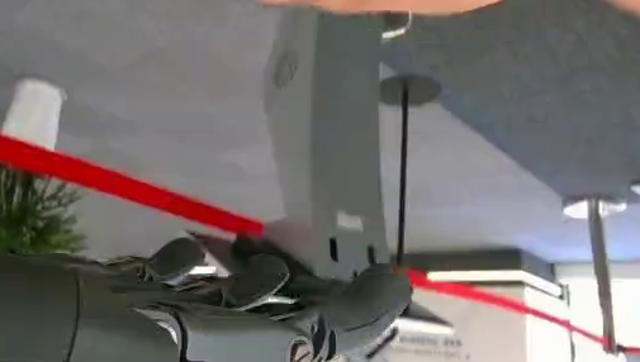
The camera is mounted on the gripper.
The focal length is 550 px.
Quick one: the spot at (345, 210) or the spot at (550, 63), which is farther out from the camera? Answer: The spot at (550, 63)
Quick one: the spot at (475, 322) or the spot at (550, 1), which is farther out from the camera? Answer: The spot at (475, 322)
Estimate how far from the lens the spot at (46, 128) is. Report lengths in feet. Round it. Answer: Approx. 8 feet
